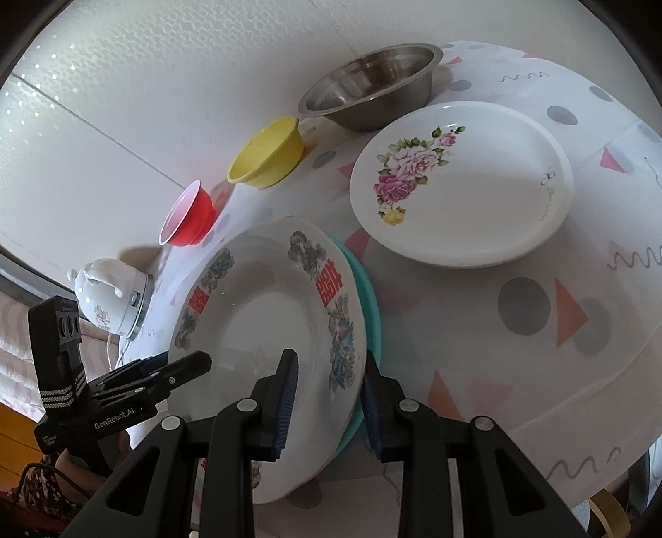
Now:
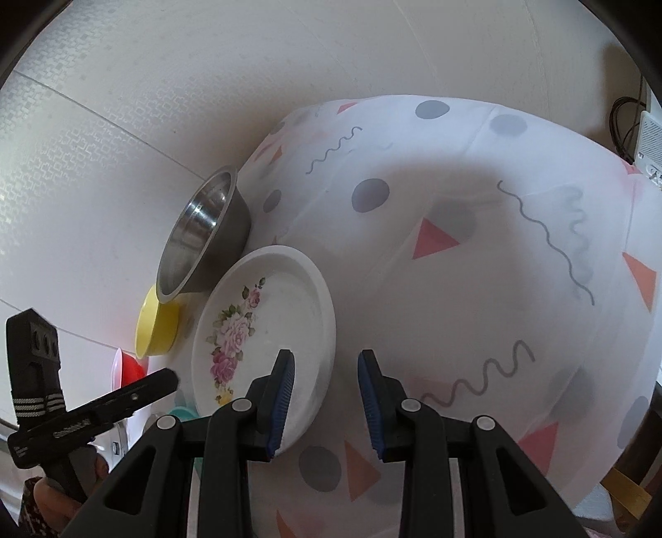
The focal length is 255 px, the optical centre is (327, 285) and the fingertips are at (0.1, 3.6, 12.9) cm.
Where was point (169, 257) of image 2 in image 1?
[322, 89]
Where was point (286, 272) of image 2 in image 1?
[496, 128]
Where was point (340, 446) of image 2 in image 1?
[550, 282]
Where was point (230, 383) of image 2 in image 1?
[401, 202]
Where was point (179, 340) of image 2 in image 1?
[300, 171]
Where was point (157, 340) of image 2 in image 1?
[264, 169]
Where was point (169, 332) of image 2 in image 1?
[283, 166]
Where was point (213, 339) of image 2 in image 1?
[384, 160]
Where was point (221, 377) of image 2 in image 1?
[387, 196]
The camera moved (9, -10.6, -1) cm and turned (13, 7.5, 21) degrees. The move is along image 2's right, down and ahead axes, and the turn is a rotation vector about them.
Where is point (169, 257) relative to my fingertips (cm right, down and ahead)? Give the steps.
Match in image 1: (322, 89)
Lens distortion: too large to triangulate
Depth ≈ 27.9 cm
Right of the camera ≈ -20.1 cm
Down from the camera ≈ -3.7 cm
From the fingertips = (right, down, depth) − fingertips = (-20.1, -3.7, 27.9) − (0.1, 3.6, 12.9) = (-20.2, -7.3, 15.0) cm
Between the fingers? no
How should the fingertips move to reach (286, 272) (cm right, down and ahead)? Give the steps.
Match in image 1: (496, 128)
Lens distortion: too large to triangulate
Depth ≈ 17.6 cm
Right of the camera = (x − centre x) × depth / focal length = (286 − 327) × 17.6 / 255 = -2.8 cm
Down from the camera = (y − centre y) × depth / focal length = (272 − 285) × 17.6 / 255 = -0.9 cm
From the fingertips = (right, down, depth) − fingertips = (-2.8, -0.9, 17.6) − (0.1, 3.6, 12.9) = (-2.9, -4.5, 4.7) cm
Between the fingers? no
